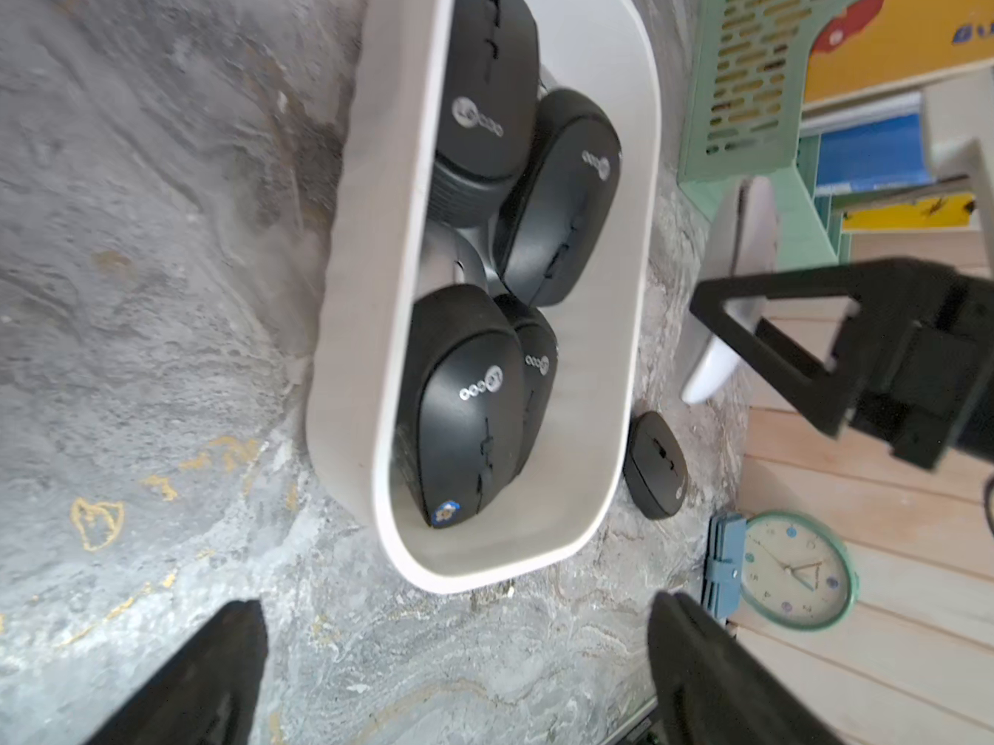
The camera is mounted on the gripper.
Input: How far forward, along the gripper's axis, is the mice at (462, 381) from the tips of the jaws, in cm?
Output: roughly 8.9 cm
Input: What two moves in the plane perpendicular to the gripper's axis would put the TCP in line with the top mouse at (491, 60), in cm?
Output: right by 1.3 cm, up by 8.9 cm
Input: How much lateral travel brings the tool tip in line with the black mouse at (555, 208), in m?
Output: right by 0.044 m
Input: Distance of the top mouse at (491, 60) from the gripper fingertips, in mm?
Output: roughly 165 mm
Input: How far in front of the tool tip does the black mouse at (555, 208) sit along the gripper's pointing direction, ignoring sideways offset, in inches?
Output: roughly 6.3 in
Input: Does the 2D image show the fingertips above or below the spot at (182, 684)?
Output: above
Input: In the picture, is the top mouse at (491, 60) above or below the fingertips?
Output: above
